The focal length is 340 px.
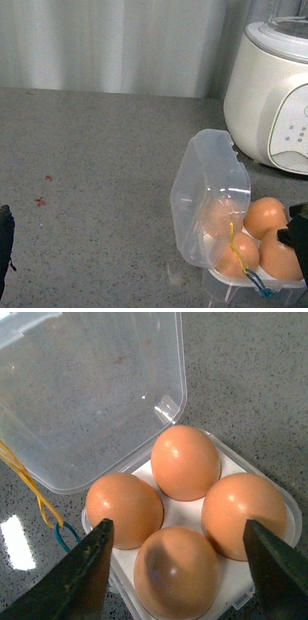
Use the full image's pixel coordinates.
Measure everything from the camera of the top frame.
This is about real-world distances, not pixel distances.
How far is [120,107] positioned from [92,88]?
0.248 feet

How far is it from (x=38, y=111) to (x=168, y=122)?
9.47 inches

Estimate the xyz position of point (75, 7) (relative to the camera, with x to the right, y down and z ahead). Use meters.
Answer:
(-0.142, -0.266, 0.600)

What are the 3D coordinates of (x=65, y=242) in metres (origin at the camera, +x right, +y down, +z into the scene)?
(-0.094, 0.094, 0.356)

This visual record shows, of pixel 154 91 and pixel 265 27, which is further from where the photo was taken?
pixel 154 91

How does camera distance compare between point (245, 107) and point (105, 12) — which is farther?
point (105, 12)

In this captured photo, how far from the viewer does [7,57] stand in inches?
25.37

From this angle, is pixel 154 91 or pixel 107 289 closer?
pixel 107 289

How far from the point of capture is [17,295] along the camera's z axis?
0.298m

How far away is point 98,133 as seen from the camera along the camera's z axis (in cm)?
56.0

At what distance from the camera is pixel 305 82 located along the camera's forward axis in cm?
40.3

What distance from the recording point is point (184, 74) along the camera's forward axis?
0.670 meters

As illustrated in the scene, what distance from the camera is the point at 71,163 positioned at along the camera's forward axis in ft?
1.571

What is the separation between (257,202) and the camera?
0.365 metres

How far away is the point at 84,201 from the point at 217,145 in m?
0.198

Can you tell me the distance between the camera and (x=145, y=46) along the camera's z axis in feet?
2.103

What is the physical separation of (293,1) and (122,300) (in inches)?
17.82
